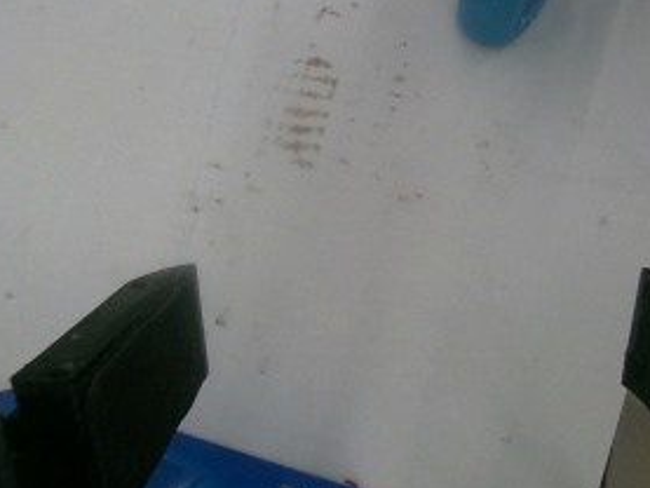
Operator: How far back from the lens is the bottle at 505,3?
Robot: 10.5 inches
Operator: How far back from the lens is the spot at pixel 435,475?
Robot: 12.1 inches
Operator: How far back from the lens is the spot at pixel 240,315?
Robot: 13.3 inches
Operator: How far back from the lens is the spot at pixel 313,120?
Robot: 13.2 inches
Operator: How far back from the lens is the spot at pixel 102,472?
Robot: 2.6 inches
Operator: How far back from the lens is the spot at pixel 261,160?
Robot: 13.4 inches
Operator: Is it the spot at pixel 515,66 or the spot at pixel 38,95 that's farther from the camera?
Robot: the spot at pixel 38,95
